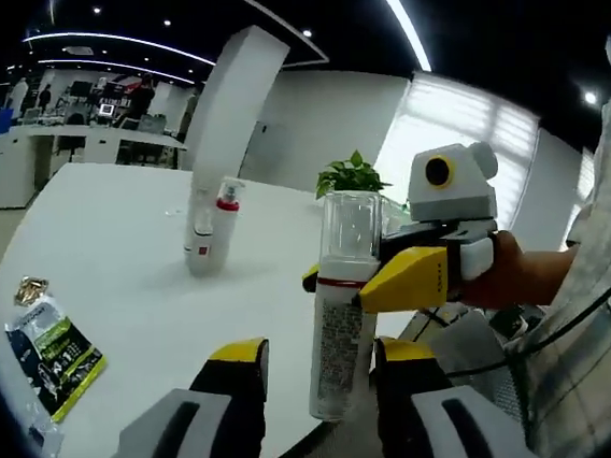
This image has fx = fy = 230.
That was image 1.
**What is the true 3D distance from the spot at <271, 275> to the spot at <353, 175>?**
Close to 0.783 m.

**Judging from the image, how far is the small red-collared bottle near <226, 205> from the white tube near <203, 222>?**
Close to 0.052 m.

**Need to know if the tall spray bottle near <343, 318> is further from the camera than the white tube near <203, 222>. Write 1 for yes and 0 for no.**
0

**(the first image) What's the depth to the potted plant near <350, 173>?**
1.108 m or so.

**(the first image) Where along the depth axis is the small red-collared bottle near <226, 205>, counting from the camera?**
Approximately 0.374 m.

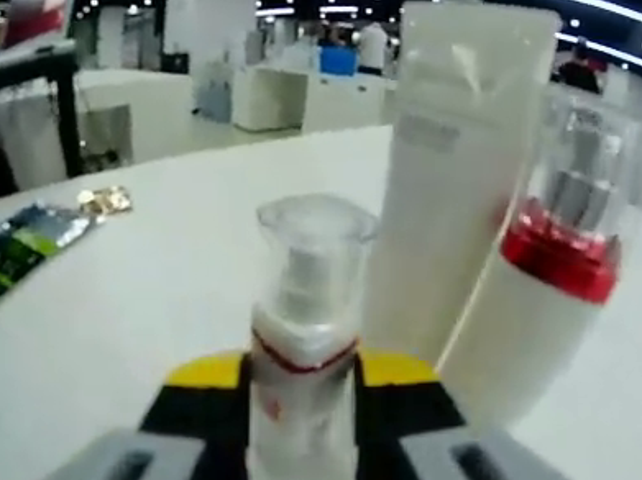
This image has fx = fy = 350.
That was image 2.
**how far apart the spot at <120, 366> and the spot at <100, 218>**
Around 0.194 m, point to point.

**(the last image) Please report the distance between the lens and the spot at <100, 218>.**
The depth is 0.295 m.

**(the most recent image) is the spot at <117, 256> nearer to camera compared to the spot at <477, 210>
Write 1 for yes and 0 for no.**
0

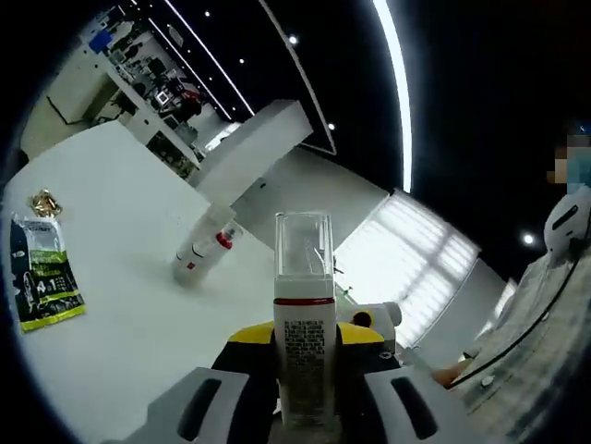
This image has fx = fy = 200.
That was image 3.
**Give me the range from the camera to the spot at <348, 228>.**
Somewhere near 2.837 m.

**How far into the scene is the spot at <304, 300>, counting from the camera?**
The spot at <304, 300> sits about 0.091 m away.

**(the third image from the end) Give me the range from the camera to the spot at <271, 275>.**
Close to 0.461 m.

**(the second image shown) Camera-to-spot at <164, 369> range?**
About 0.170 m.

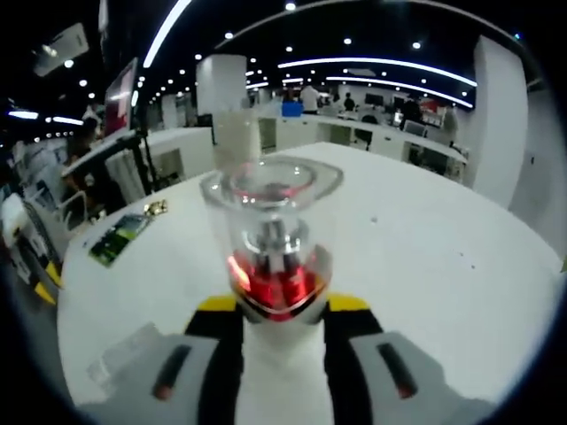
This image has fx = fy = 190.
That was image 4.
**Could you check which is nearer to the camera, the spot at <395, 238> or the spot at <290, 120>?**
the spot at <395, 238>

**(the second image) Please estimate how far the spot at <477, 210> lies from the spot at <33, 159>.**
Close to 1.738 m.

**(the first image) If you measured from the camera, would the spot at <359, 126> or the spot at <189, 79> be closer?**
The spot at <359, 126>, by the look of it.

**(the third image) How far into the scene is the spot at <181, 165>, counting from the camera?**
2.583 m.

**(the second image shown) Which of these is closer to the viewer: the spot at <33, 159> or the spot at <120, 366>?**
The spot at <120, 366> is in front.

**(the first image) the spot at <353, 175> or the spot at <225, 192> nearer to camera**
The spot at <225, 192> is the nearer one.

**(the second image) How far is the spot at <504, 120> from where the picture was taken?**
Roughly 0.083 m.

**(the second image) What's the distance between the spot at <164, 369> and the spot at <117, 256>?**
roughly 0.130 m

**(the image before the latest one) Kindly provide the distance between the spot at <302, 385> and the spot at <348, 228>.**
Around 2.840 m, point to point.

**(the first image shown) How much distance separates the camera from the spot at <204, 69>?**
The camera is 4.154 m from the spot at <204, 69>.

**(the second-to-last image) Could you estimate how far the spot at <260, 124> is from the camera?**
That's 2.541 m.

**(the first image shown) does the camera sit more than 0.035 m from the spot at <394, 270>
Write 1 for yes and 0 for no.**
1

